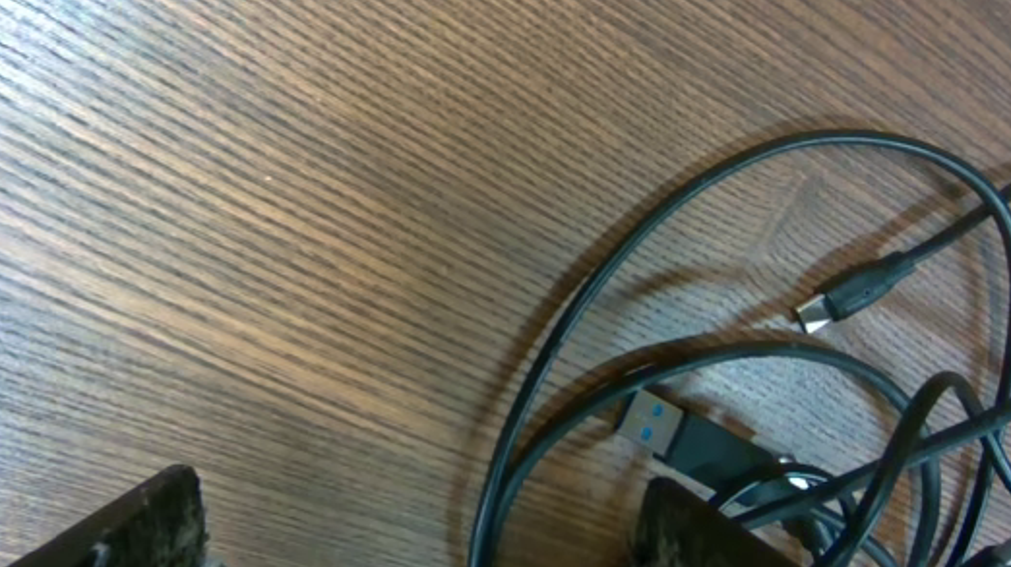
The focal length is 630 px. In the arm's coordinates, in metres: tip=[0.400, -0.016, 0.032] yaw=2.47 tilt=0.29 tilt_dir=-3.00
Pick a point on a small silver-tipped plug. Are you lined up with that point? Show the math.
Small silver-tipped plug: pixel (843, 300)
Where the gripper would land: (384, 388)
Gap right in the image ≈ 0.111 m
Gap up in the image ≈ 0.017 m
Image right, in the arm's axes = (cos(yaw), sin(yaw)) = (cos(2.47), sin(2.47)) = (-0.783, 0.622)
Image up, in the arm's axes = (-sin(yaw), cos(yaw)) = (-0.622, -0.783)
Move = gap right × image right + gap up × image up = 0.111 × (-0.783, 0.622) + 0.017 × (-0.622, -0.783) = (-0.097, 0.056) m
Goal = tip + move = (0.400, -0.016) + (-0.097, 0.056) = (0.303, 0.040) m
Length of the move = √((-0.097)² + 0.056²) = 0.112 m
Lined up (within 0.02 m)? 0.112 ≥ 0.02, so no
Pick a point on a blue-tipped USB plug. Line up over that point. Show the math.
Blue-tipped USB plug: pixel (682, 430)
Where the gripper would land: (384, 388)
Gap right in the image ≈ 0.070 m
Gap up in the image ≈ -0.014 m
Image right, in the arm's axes = (cos(yaw), sin(yaw)) = (cos(2.47), sin(2.47)) = (-0.783, 0.622)
Image up, in the arm's axes = (-sin(yaw), cos(yaw)) = (-0.622, -0.783)
Move = gap right × image right + gap up × image up = 0.070 × (-0.783, 0.622) + (-0.014) × (-0.622, -0.783) = (-0.046, 0.055) m
Goal = tip + move = (0.400, -0.016) + (-0.046, 0.055) = (0.354, 0.039) m
Length of the move = √((-0.046)² + 0.055²) = 0.072 m
Lined up before moving (within 0.02 m)? 0.072 ≥ 0.02, so no
